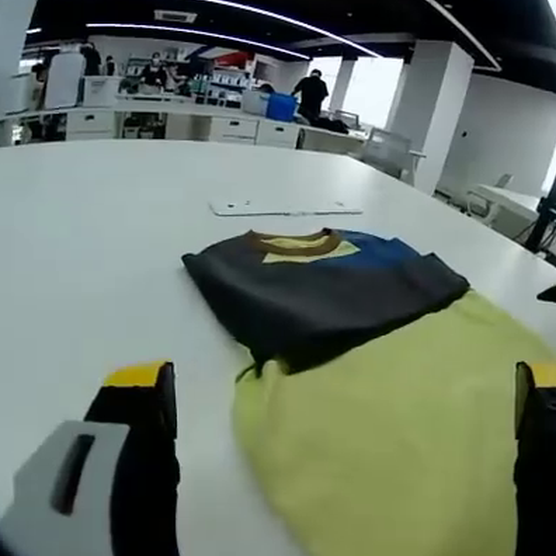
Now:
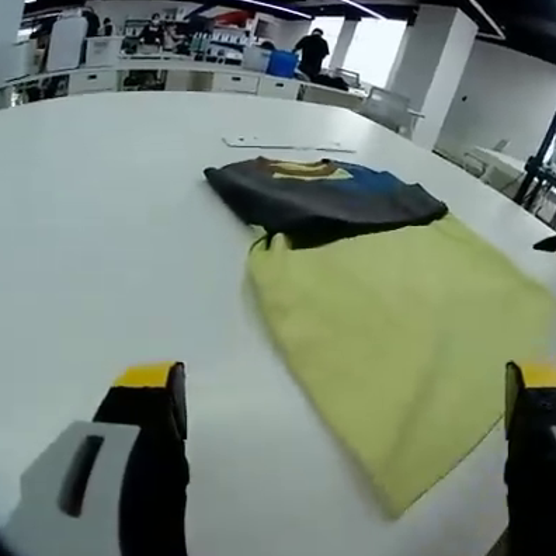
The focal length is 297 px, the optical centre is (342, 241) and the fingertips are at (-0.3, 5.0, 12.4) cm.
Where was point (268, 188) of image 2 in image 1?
[259, 286]
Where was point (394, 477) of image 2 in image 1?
out of view
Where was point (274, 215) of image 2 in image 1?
[265, 334]
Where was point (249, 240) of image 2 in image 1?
[235, 364]
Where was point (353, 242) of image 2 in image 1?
[362, 350]
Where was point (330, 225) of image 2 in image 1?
[334, 337]
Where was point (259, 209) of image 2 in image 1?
[247, 326]
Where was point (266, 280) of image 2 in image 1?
[258, 432]
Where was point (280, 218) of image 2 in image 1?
[272, 338]
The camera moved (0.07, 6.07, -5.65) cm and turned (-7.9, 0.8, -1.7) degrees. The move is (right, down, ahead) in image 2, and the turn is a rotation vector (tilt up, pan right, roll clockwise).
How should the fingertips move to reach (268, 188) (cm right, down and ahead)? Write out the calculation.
Match in image 1: (259, 286)
Lens distortion: small
With the camera's turn undone = (259, 286) rotated by (7.9, -0.8, 1.7) degrees = (255, 242)
Parallax in y = 242 - 188 = 54 px
Pixels from centre = 242 - 241 = 1 px
Depth = (focal length × move down - pixels from centre × move ahead) / parallax = (297 × 6.07 - 1 × (-5.65)) / 54 = (1802.79 - (-5.65)) / 54 = 1808.44 / 54 = 33.5 cm
Right of the camera ≈ -8.5 cm
Down from the camera ≈ -6.1 cm
Offset = (right, down, depth) - fingertips = (-8.5, -6.1, 33.5) - (-0.3, 5.0, 12.4) = (-8.2, -11.1, 21.1) cm
Between the fingers? no
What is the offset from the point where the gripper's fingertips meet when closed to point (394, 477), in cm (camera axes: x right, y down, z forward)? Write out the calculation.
Match in image 1: out of view, so can't triangulate
Depth by eye ≈ 12.2 cm
Right of the camera ≈ 2.9 cm
Down from the camera ≈ 12.9 cm
Offset = (right, down, depth) - fingertips = (2.9, 12.9, 12.2) - (-0.3, 5.0, 12.4) = (3.2, 7.9, -0.2) cm
Between the fingers? no
